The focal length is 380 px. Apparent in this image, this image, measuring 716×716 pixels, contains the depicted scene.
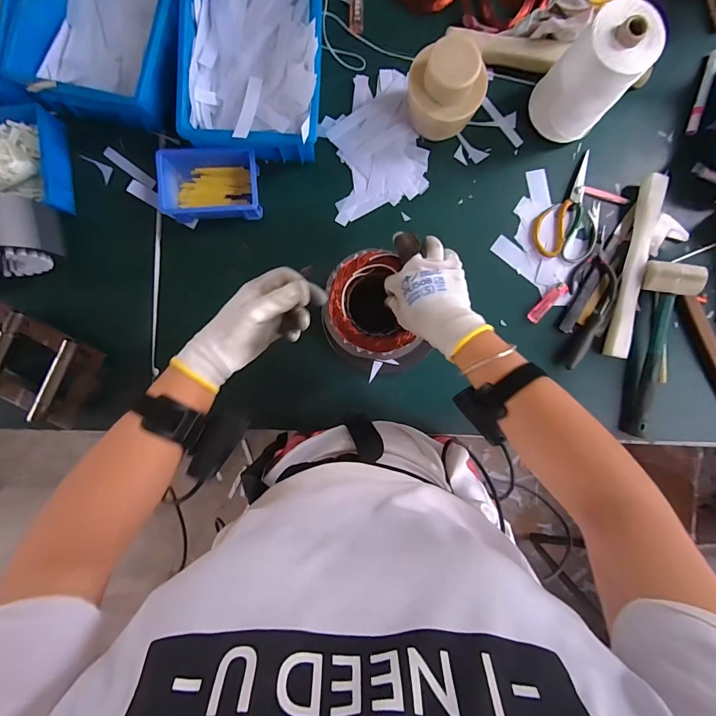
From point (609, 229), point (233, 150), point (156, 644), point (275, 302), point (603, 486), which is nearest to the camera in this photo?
point (156, 644)

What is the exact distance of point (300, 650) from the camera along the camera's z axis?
0.180 m

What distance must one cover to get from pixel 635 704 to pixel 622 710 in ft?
0.036

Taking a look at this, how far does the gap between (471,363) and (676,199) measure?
0.594 m

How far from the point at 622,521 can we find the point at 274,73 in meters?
0.697

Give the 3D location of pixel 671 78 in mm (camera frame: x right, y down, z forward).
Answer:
(528, -470, 623)

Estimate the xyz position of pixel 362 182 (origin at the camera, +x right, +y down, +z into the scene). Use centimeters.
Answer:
(0.7, -29.4, 62.4)

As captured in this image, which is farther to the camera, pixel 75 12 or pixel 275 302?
pixel 75 12

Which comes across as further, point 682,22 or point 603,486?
point 682,22

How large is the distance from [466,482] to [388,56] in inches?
26.79

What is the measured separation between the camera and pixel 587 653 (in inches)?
7.86

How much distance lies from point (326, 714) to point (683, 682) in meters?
0.179

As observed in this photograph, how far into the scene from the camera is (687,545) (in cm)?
26.8

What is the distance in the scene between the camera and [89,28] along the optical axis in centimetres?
58.3

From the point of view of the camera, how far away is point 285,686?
6.54 inches

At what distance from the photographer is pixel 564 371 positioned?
62.7 cm

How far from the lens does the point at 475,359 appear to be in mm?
379

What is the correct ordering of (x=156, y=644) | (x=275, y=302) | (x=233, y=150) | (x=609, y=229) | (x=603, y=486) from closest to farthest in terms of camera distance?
(x=156, y=644)
(x=603, y=486)
(x=275, y=302)
(x=233, y=150)
(x=609, y=229)

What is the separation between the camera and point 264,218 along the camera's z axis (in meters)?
0.637

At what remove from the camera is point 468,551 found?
0.773 ft

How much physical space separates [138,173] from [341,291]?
413 mm

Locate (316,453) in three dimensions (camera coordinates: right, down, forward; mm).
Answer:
(-47, 107, 433)
